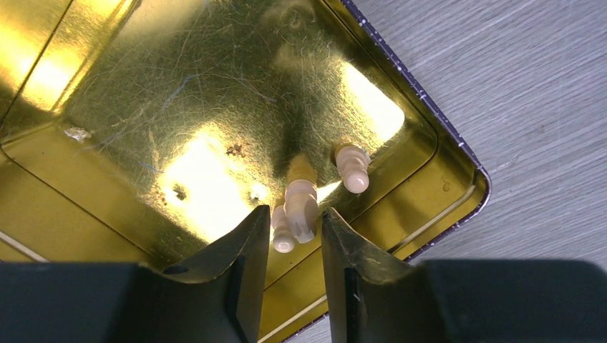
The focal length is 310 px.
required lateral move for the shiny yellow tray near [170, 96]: Left.
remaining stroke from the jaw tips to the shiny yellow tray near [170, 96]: 0.043 metres.
